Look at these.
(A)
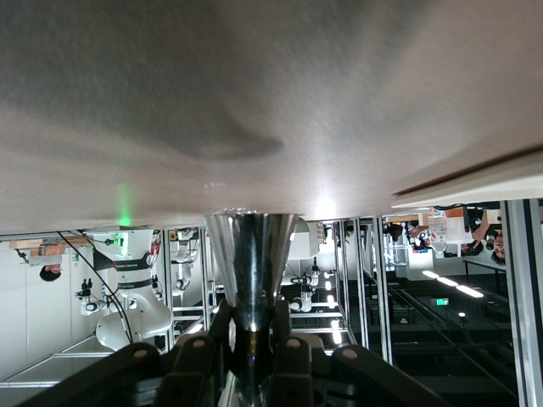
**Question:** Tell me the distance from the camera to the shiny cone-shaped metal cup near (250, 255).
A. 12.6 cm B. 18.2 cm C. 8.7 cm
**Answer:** A

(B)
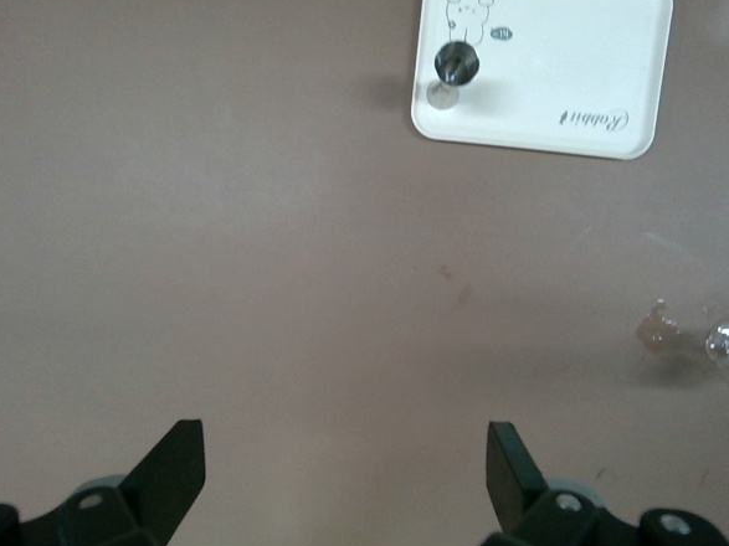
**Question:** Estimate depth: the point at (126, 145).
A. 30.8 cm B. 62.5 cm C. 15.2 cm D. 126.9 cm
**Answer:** B

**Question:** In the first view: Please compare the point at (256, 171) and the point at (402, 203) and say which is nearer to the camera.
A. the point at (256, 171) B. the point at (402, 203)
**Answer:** A

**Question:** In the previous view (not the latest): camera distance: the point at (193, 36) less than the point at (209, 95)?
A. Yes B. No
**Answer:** A

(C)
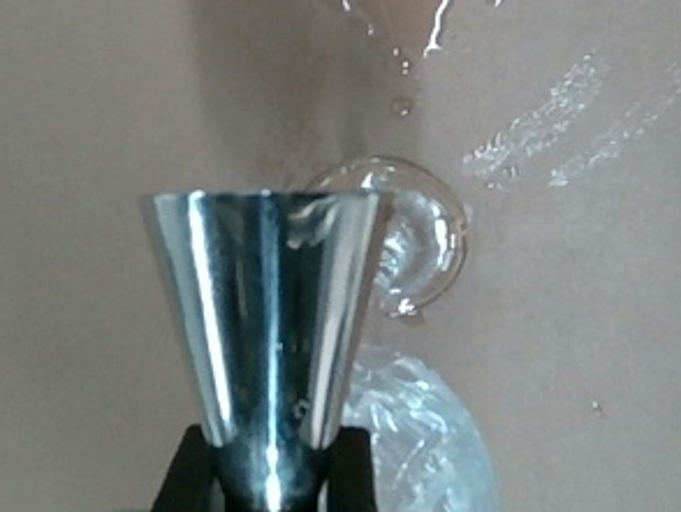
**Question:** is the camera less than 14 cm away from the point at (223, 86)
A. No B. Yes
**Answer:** A

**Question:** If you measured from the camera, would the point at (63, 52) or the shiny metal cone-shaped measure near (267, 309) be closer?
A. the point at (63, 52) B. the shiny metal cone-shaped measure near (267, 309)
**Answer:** B

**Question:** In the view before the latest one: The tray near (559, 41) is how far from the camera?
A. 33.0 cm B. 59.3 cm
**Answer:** B

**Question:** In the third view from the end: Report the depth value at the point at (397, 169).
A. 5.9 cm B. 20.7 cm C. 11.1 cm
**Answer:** B

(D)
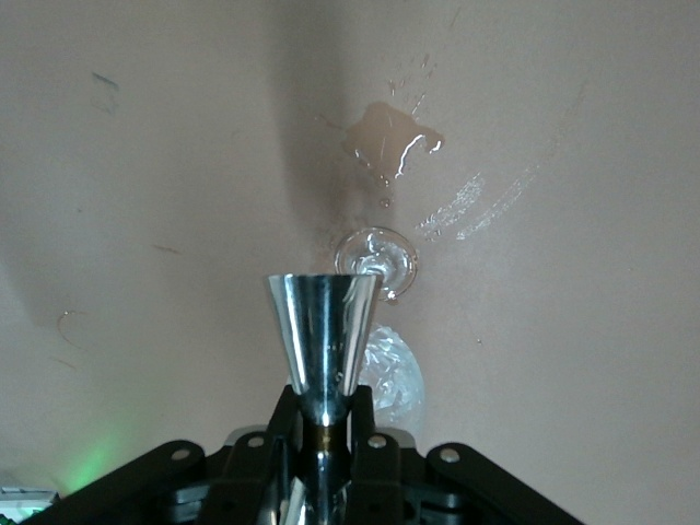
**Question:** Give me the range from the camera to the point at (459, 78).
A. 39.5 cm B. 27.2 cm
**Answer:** B

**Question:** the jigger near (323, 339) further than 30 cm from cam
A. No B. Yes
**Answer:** A

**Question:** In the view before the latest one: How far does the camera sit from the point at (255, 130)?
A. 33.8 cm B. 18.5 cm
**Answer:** A

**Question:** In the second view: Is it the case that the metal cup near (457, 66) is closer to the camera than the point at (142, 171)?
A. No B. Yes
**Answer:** B

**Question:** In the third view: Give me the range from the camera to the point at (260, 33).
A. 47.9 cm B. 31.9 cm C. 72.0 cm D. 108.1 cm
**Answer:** B

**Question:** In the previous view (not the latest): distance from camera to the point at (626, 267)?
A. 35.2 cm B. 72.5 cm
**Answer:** A

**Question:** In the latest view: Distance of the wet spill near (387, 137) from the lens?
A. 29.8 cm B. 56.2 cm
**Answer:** A

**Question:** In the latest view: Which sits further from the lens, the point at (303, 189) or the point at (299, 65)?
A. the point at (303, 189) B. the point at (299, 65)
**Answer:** A

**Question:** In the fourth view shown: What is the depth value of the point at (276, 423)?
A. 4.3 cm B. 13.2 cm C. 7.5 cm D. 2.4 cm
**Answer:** B

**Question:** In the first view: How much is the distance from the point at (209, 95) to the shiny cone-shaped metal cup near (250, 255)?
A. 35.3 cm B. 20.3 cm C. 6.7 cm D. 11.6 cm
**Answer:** C

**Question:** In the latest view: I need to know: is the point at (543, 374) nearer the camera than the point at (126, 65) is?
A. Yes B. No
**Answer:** B

